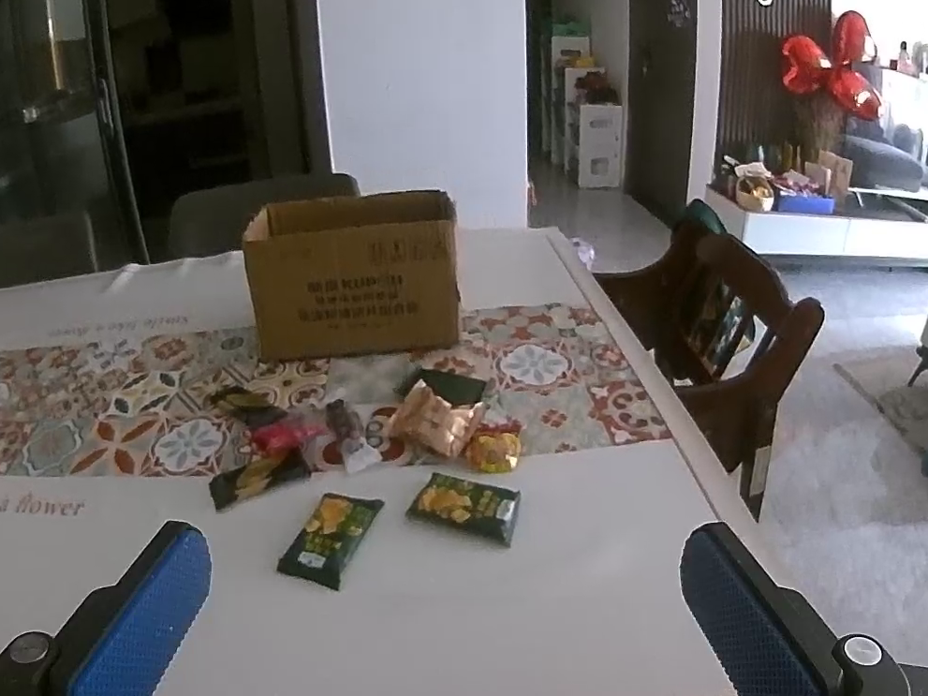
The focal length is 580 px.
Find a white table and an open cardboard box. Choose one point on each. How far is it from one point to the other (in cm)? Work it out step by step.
White table: at (466, 647), depth: about 34.4 cm
Open cardboard box: at (351, 274), depth: about 60.2 cm
Offset across the image: about 29.8 cm
Depth offset = 60.2 - 34.4 = 25.8 cm
Straight-line distance = sqrt(offset across the image^2 + depth offset^2) = sqrt(29.8^2 + 25.8^2) = 39.4 cm
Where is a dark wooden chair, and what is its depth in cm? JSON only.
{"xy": [729, 329], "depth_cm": 77.4}
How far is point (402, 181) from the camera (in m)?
1.693
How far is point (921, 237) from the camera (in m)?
2.282
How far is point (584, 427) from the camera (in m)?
0.533
